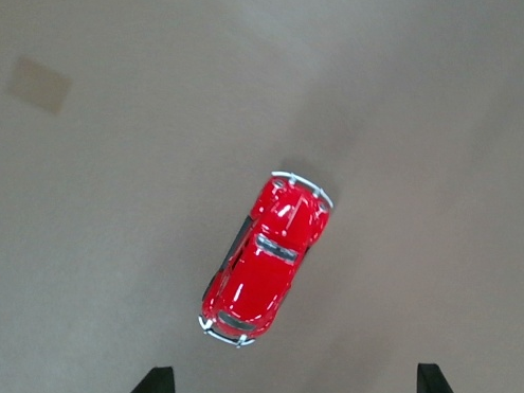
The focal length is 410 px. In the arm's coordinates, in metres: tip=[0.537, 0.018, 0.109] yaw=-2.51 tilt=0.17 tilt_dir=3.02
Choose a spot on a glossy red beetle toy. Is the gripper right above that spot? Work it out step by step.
Glossy red beetle toy: pixel (244, 296)
Going straight down, the gripper lands at: (288, 293)
Offset right in the picture ~ -0.027 m
Offset up in the picture ~ 0.001 m
Picture right, in the arm's axes = (cos(yaw), sin(yaw)) = (cos(-2.51), sin(-2.51)) = (-0.807, -0.590)
Picture up, in the arm's axes = (-sin(yaw), cos(yaw)) = (0.590, -0.807)
Move = offset right * picture right + offset up * picture up = -0.027 * (-0.807, -0.590) + 0.001 * (0.590, -0.807) = (0.022, 0.015) m
Target = tip + move = (0.537, 0.018) + (0.022, 0.015) = (0.559, 0.033) m
Length of the move = sqrt(0.022**2 + 0.015**2) = 0.027 m
Lined up (within 0.02 m)? 0.027 >= 0.02, so no
